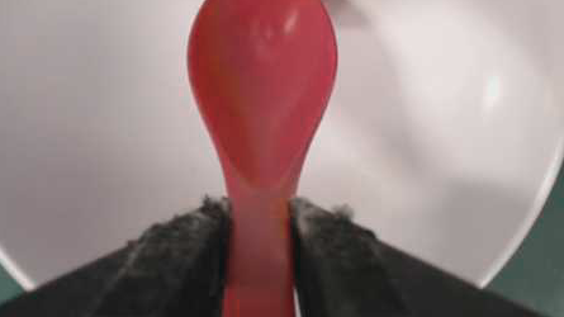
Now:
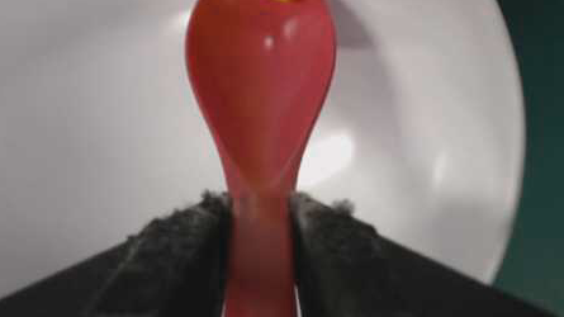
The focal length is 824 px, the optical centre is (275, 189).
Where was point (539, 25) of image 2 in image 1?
out of view
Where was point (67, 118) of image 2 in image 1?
[105, 23]
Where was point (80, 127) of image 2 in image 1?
[118, 32]
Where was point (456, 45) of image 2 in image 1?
out of view
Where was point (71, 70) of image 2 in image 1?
out of view
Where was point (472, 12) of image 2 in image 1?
out of view
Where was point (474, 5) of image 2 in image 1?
out of view
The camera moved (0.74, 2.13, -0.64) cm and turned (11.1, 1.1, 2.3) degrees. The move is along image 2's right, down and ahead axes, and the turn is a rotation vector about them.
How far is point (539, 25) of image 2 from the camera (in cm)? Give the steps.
Match in image 1: out of view, so can't triangulate
Estimated depth ≈ 23.7 cm
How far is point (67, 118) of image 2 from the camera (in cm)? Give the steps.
Match in image 1: (105, 23)
Lens distortion: small
With the camera's turn undone = (105, 23) rotated by (-11.1, -1.1, -2.3) degrees = (89, 192)
Parallax in y = 192 - 118 = 74 px
Pixels from centre = 192 - 189 = 3 px
Depth = (focal length · move down - pixels from centre · move ahead) / parallax = (824 · 2.13 - 3 · (-0.64)) / 74 = (1755.12 - (-1.92)) / 74 = 1757.04 / 74 = 23.7 cm
